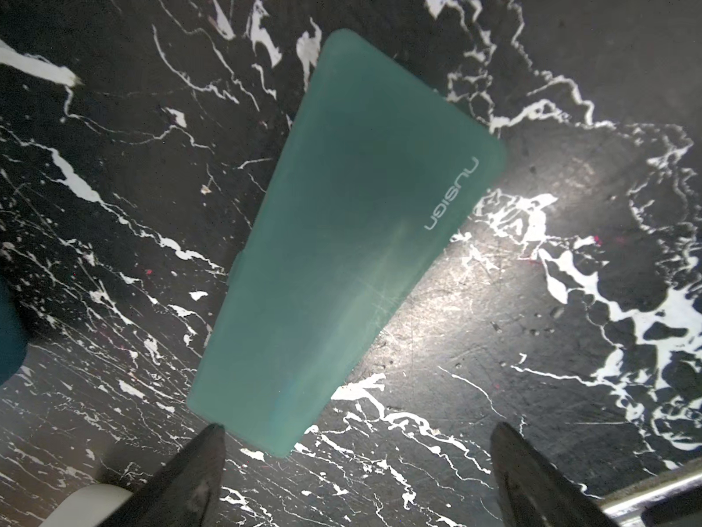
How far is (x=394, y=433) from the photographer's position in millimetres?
193

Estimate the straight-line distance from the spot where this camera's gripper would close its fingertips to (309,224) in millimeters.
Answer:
73

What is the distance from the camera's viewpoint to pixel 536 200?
122 millimetres

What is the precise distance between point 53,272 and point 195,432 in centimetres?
13.8

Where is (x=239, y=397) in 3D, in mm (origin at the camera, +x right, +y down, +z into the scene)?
(-61, 69, 164)

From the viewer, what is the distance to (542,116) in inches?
4.32

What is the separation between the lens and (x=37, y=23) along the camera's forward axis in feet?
0.425

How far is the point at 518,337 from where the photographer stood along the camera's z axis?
0.149 metres

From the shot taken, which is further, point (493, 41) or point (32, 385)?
point (32, 385)

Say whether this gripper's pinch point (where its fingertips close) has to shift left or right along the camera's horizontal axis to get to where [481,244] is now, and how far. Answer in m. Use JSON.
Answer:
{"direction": "right", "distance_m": 0.056}

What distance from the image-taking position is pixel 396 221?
110mm

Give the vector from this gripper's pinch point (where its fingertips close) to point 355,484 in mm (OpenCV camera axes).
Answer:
(0, 105, 128)

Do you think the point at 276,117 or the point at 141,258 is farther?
the point at 141,258

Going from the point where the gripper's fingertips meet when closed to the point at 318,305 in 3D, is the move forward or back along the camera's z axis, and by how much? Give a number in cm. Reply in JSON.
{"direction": "forward", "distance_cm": 3.8}

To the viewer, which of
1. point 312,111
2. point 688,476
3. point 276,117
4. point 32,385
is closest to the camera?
point 312,111

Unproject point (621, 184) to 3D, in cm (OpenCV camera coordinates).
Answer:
(10.7, -2.9, 11.4)

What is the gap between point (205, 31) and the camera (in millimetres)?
119

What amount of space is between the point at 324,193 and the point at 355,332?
0.060 meters

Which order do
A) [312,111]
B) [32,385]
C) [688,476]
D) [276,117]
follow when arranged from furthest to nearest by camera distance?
[32,385]
[688,476]
[276,117]
[312,111]

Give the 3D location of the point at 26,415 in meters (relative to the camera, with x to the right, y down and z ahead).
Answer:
(-0.280, 0.122, 0.262)

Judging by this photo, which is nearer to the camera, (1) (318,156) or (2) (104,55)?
(1) (318,156)

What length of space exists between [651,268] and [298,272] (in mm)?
154

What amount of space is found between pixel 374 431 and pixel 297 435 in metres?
0.053

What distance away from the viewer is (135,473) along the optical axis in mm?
270

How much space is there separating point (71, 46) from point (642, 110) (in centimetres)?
22.9

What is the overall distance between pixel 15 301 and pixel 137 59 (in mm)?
184

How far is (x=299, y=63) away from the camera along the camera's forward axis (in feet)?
0.387
